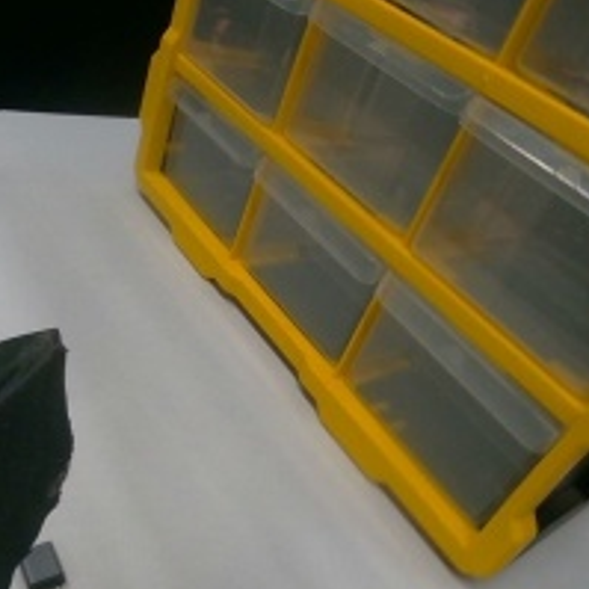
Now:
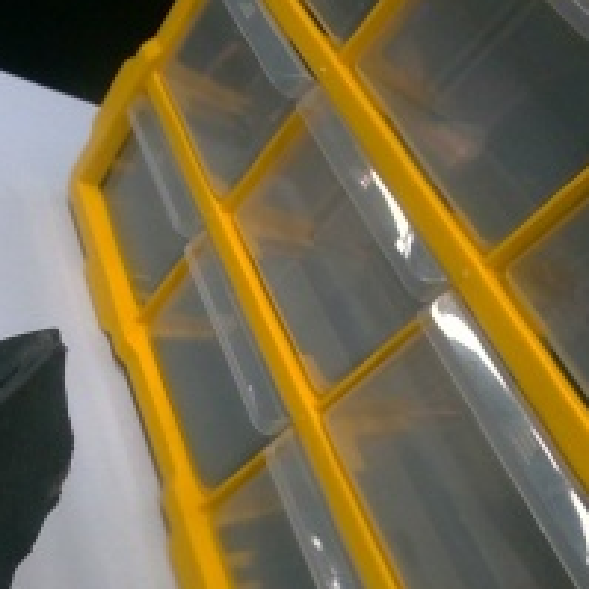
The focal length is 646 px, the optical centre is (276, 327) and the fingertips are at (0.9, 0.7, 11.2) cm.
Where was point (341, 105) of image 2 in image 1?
[345, 2]
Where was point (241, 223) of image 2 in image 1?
[292, 137]
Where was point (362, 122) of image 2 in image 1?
[368, 7]
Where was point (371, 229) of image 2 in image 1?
[401, 80]
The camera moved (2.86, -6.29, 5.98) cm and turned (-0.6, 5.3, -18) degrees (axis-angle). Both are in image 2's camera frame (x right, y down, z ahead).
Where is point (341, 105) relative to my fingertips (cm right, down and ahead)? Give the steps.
Match in image 1: (345, 2)
Lens distortion: small
With the camera's turn undone = (345, 2) rotated by (0.6, -5.3, 18) degrees = (383, 26)
Parallax in y = 26 - 105 = -79 px
Pixels from centre = 26 - 327 = -301 px
Depth = (focal length * move down - pixels from centre * move ahead) / parallax = (646 * (-6.29) - (-301) * 5.98) / (-79) = (-4063.34 - (-1799.98)) / (-79) = -2263.36 / (-79) = 28.7 cm
Right of the camera = (x - centre x) * depth / focal length = (341 - 276) * 28.7 / 646 = 2.9 cm
Down from the camera = (y - centre y) * depth / focal length = (105 - 327) * 28.7 / 646 = -9.9 cm
Offset = (right, down, depth) - fingertips = (2.9, -9.9, 28.7) - (0.9, 0.7, 11.2) = (2.0, -10.6, 17.5) cm
Between the fingers? no
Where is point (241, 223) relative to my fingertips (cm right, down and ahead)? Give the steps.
Match in image 1: (292, 137)
Lens distortion: small
With the camera's turn undone = (292, 137) rotated by (0.6, -5.3, 18) degrees = (292, 135)
Parallax in y = 135 - 223 = -88 px
Pixels from centre = 135 - 327 = -192 px
Depth = (focal length * move down - pixels from centre * move ahead) / parallax = (646 * (-6.29) - (-192) * 5.98) / (-88) = (-4063.34 - (-1148.16)) / (-88) = -2915.18 / (-88) = 33.1 cm
Right of the camera = (x - centre x) * depth / focal length = (241 - 276) * 33.1 / 646 = -1.8 cm
Down from the camera = (y - centre y) * depth / focal length = (223 - 327) * 33.1 / 646 = -5.3 cm
Offset = (right, down, depth) - fingertips = (-1.8, -5.3, 33.1) - (0.9, 0.7, 11.2) = (-2.7, -6.0, 21.9) cm
Between the fingers? no
